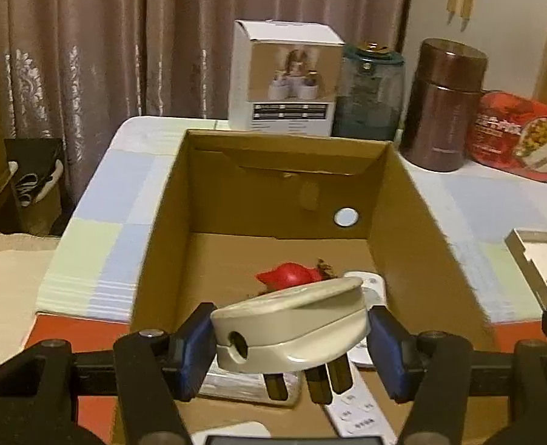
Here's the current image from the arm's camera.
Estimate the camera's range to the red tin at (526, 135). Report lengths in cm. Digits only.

67.3

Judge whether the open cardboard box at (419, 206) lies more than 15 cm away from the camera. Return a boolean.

True

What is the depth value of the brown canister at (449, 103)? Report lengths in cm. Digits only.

63.0

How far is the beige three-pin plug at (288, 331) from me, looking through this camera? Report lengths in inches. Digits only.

5.0

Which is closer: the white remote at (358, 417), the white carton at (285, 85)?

white remote

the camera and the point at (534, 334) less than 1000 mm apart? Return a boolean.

True

